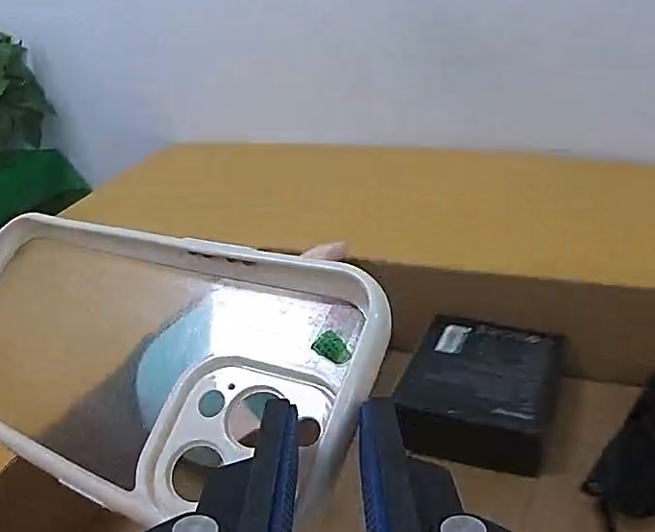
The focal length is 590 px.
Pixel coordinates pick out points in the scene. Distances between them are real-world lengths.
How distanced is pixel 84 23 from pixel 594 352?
1066 millimetres

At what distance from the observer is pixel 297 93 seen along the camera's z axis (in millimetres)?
926

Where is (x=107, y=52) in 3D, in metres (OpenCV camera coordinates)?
(-0.429, -0.415, 1.042)

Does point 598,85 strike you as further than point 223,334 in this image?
Yes

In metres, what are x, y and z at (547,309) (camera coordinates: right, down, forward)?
(0.155, 0.031, 0.396)

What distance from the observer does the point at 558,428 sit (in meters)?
0.369

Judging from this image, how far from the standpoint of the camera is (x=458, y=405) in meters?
0.348

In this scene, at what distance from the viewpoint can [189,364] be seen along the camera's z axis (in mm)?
162

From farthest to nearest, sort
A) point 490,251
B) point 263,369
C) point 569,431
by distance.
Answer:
point 490,251 → point 569,431 → point 263,369

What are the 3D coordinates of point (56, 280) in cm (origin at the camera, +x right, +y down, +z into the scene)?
(-9.6, 0.5, 19.4)

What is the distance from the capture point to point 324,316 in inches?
6.15

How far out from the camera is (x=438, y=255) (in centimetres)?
60.0

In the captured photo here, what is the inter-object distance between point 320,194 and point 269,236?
11.7 cm

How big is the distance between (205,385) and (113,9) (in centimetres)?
104.0

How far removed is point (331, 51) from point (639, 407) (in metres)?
0.697

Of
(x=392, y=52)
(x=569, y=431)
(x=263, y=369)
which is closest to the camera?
(x=263, y=369)

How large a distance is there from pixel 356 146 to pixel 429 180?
18.9 centimetres

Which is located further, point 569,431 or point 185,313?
point 569,431

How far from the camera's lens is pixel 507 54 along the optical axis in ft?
2.467

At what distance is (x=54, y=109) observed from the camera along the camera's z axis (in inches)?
46.63

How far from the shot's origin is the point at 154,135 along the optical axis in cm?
110.0

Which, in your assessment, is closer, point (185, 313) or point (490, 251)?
point (185, 313)

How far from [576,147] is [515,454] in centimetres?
57.6
